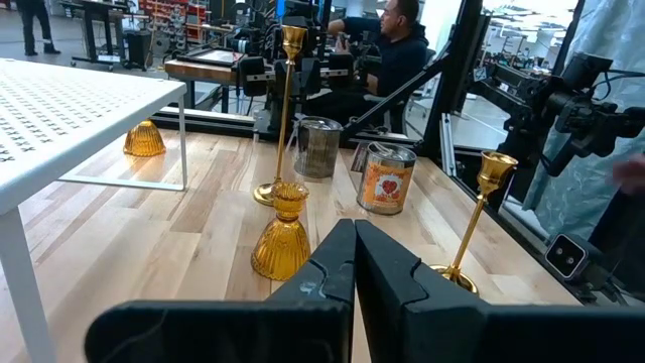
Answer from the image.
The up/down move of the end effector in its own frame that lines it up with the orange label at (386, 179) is 0.105 metres down.
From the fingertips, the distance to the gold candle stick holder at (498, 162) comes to 0.245 metres.
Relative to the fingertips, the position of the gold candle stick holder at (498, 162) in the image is higher.
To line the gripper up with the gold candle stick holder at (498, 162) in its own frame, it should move 0.149 metres to the right and 0.028 metres down.
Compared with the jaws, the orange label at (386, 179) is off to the right.
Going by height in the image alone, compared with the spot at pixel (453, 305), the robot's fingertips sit higher.
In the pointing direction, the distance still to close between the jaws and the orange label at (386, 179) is 0.365 metres.
